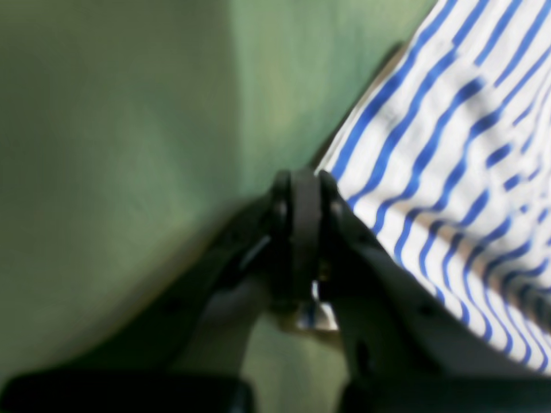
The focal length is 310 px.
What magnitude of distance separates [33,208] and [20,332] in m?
0.04

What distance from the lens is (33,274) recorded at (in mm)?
111

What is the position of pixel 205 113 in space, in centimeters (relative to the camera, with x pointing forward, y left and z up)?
(12.8, 2.8, 3.7)

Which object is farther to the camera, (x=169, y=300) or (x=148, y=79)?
(x=148, y=79)

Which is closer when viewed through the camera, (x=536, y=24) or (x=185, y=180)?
(x=185, y=180)

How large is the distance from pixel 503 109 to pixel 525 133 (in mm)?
29

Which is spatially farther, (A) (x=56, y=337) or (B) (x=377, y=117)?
(B) (x=377, y=117)

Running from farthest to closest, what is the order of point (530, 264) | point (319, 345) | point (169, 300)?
point (530, 264) → point (319, 345) → point (169, 300)

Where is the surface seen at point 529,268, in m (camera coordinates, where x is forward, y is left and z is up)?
(0.186, -0.161, -0.040)

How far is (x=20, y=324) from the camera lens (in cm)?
11.0

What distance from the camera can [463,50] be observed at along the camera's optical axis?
172 millimetres

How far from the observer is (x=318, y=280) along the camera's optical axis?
0.331 feet

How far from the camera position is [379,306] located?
0.07 metres

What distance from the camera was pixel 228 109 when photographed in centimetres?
13.1

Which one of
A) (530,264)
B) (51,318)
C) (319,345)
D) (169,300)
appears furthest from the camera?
(530,264)

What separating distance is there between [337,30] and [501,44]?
0.381 feet

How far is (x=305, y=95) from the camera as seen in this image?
14.2cm

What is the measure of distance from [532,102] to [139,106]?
0.24m

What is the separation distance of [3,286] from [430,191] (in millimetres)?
184

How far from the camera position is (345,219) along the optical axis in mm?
91

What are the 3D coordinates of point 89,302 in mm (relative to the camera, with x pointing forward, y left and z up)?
(117, 67, -35)

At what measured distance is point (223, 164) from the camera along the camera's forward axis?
0.429 feet

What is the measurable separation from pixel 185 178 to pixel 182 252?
0.03 m
